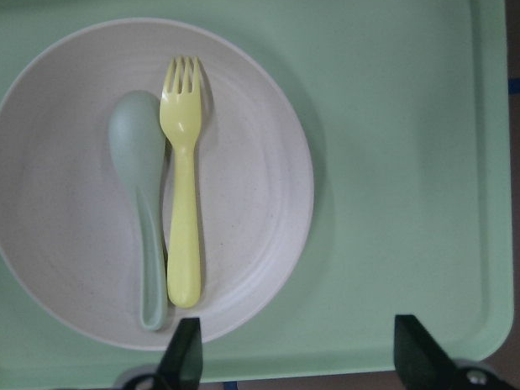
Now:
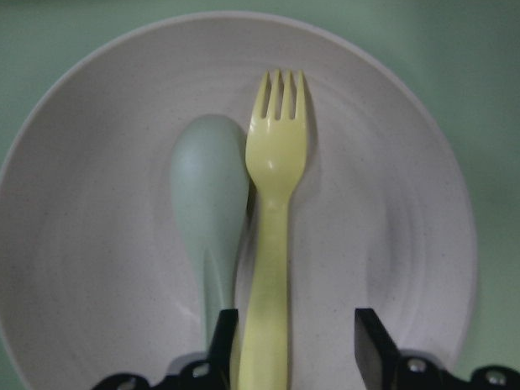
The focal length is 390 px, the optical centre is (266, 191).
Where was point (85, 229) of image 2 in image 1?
[52, 176]
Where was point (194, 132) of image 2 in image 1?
[124, 104]
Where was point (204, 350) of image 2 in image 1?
[143, 258]
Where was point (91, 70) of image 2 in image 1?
[45, 63]
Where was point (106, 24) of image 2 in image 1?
[55, 26]
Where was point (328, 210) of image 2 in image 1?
[224, 156]
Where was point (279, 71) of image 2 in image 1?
[181, 58]
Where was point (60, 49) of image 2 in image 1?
[22, 46]
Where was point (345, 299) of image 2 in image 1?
[239, 218]
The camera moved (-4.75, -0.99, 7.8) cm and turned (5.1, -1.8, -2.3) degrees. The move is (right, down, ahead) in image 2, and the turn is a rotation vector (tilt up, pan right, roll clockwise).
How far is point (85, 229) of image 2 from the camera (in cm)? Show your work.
Same point in image 1: (52, 176)
Lens distortion: small
With the camera's turn undone = (52, 176) rotated by (-5.1, 1.8, 2.3) degrees = (68, 202)
Shift in y = 202 − 229 = -27 px
Pixels from centre = 202 − 191 = 11 px
Depth = (focal length × move down − pixels from centre × move ahead) / shift = (390 × (-0.99) − 11 × 7.8) / (-27) = (-386.1 − 85.8) / (-27) = -471.9 / (-27) = 17.5 cm
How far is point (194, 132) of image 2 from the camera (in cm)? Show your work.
Same point in image 1: (124, 104)
Lens distortion: small
With the camera's turn undone = (124, 104) rotated by (-5.1, 1.8, 2.3) degrees = (143, 135)
Shift in x = 143 − 194 = -51 px
Pixels from centre = 143 − 266 = -123 px
Depth = (focal length × move right − pixels from centre × move ahead) / shift = (390 × (-4.75) − (-123) × 7.8) / (-51) = (-1852.5 − (-959.4)) / (-51) = -893.1 / (-51) = 17.5 cm
